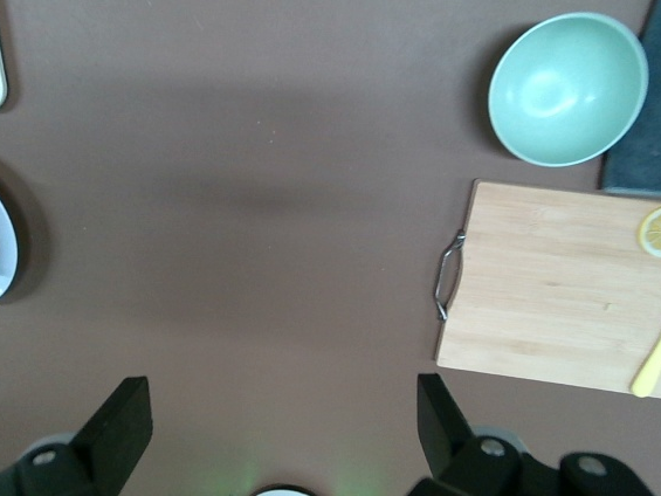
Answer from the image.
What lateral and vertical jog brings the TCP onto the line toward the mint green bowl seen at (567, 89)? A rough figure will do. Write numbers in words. Ten inches to the right / six inches up.
